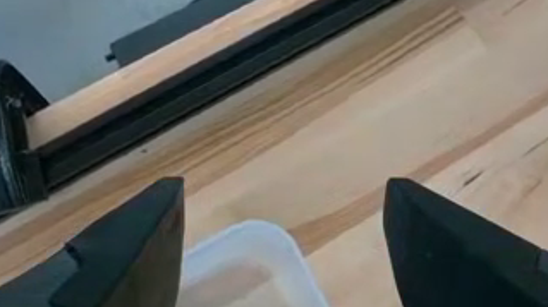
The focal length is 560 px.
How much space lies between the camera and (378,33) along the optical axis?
0.330 metres

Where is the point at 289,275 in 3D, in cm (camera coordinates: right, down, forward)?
(0.7, 6.2, 29.0)

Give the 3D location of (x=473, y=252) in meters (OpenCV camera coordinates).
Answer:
(0.026, 0.013, 0.077)

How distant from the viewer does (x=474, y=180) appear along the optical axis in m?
0.311

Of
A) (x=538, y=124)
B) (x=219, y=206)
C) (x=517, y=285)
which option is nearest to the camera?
(x=517, y=285)

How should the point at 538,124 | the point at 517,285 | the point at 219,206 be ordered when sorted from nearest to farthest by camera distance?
the point at 517,285 → the point at 219,206 → the point at 538,124

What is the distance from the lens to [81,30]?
51.43 inches

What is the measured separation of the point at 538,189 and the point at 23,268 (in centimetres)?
27.6

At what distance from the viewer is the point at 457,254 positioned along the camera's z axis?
0.080m

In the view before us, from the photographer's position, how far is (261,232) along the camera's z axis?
9.16 inches

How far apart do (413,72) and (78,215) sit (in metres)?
0.203

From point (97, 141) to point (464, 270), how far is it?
0.800 ft

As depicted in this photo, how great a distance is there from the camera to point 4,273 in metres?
0.280

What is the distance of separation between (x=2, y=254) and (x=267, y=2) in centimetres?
20.1

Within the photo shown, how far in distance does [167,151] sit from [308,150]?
0.077 metres

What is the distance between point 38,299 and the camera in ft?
0.200

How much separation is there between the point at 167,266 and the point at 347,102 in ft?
0.787

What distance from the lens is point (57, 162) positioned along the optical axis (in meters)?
0.284

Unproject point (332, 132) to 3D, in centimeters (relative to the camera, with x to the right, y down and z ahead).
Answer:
(3.2, -1.2, 31.2)

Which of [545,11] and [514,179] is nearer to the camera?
[514,179]

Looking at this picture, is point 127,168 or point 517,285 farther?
point 127,168

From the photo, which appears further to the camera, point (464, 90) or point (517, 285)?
point (464, 90)

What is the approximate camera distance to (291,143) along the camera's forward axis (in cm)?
30.9
